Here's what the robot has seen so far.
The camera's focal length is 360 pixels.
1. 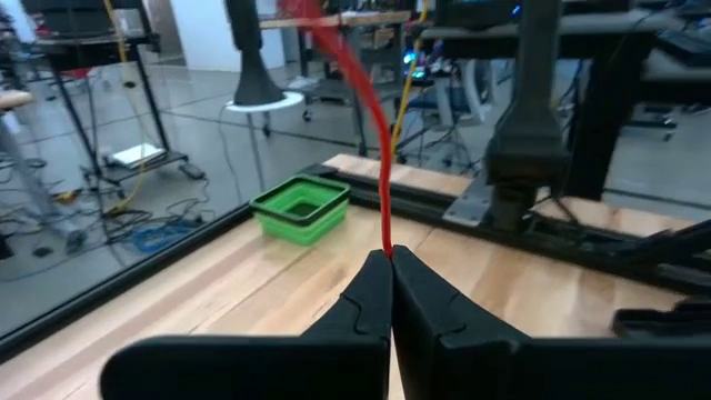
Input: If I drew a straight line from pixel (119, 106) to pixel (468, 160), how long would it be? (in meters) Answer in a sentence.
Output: distance from pixel (119, 106) to pixel (468, 160) is roughly 3.48 m
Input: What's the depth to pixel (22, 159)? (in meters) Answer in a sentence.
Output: Pixel (22, 159) sits 2.06 m from the camera.
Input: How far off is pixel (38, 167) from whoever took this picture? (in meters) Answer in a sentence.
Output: Seen from the camera, pixel (38, 167) lies at a depth of 2.23 m.
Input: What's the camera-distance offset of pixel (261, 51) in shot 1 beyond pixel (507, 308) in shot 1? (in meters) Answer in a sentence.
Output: The depth gap between pixel (507, 308) in shot 1 and the farther pixel (261, 51) in shot 1 is 1.43 m.
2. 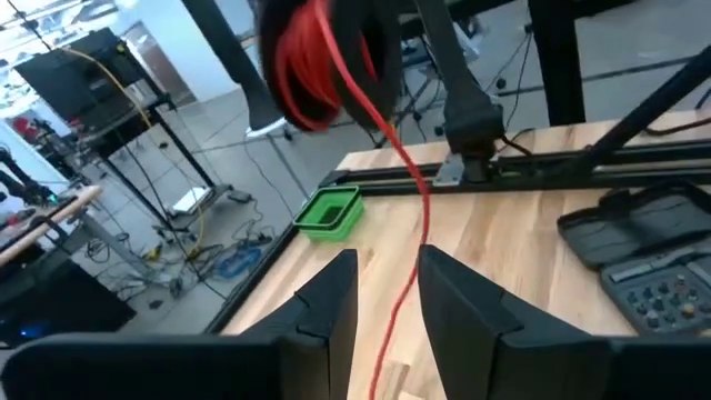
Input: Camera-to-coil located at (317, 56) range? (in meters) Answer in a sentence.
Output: Measured from the camera, the coil located at (317, 56) is 0.14 m away.
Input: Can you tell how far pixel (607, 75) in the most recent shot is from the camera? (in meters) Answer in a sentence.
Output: Pixel (607, 75) in the most recent shot sits 2.10 m from the camera.
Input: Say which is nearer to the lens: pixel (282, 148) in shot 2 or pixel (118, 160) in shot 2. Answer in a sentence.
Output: Looking at pixel (282, 148) in shot 2 and pixel (118, 160) in shot 2, what sits nearer the lens is pixel (118, 160) in shot 2.
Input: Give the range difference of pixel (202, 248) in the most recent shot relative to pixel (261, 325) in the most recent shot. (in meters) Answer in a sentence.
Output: The extra depth of pixel (202, 248) in the most recent shot over pixel (261, 325) in the most recent shot is 2.62 m.
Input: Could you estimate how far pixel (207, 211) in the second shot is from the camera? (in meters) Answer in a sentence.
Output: The distance between the lens and pixel (207, 211) in the second shot is 3.18 m.
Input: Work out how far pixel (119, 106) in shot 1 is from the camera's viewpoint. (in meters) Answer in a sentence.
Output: Along the camera's viewing axis, pixel (119, 106) in shot 1 is 3.65 m out.
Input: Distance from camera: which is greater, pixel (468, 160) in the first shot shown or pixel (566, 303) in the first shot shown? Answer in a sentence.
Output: Comparing pixel (468, 160) in the first shot shown with pixel (566, 303) in the first shot shown, the object at greater depth is pixel (468, 160) in the first shot shown.
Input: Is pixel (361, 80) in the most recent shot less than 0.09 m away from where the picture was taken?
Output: No
